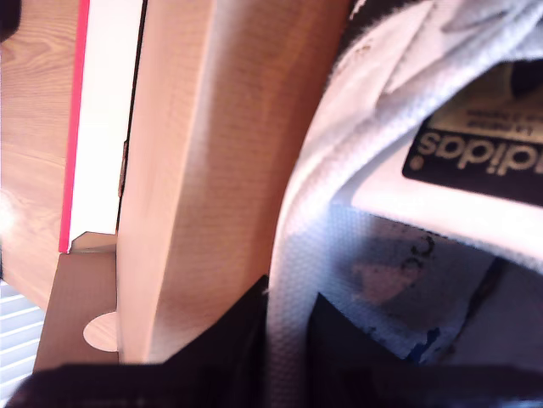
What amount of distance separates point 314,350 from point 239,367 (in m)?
0.023

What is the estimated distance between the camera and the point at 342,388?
73 millimetres

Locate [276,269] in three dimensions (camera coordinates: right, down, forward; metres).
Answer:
(0.000, 0.016, 0.093)

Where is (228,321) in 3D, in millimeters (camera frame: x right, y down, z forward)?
(-12, 29, 96)

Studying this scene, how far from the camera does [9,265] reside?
0.490 meters

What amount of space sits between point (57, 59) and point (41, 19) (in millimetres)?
53

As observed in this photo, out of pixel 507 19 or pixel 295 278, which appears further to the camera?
pixel 295 278

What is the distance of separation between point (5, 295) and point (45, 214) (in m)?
0.153

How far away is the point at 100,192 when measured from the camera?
0.308m

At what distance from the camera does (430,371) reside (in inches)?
2.22

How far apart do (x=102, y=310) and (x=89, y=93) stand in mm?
155

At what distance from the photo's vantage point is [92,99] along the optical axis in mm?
284

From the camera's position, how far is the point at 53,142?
40.1 centimetres

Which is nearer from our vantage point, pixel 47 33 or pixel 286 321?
pixel 286 321

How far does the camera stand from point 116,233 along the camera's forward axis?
323 mm

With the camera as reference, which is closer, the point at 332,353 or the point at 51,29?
the point at 332,353

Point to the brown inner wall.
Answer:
[204,170]

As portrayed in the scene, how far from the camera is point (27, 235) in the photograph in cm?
45.0
